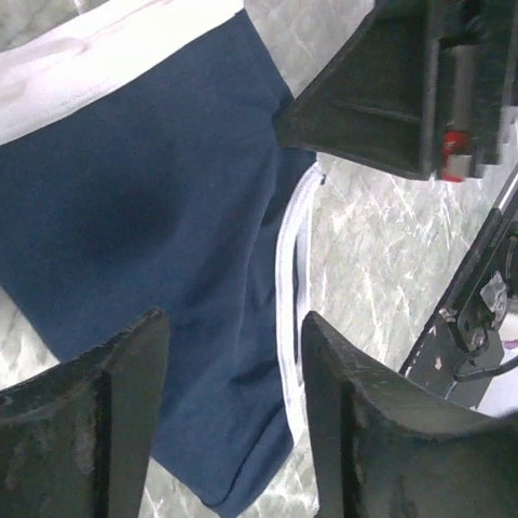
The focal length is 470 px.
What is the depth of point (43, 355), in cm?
18.0
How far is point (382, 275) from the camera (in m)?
0.312
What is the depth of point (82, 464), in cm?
7.5
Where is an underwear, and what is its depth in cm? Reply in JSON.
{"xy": [123, 188], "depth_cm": 18.6}
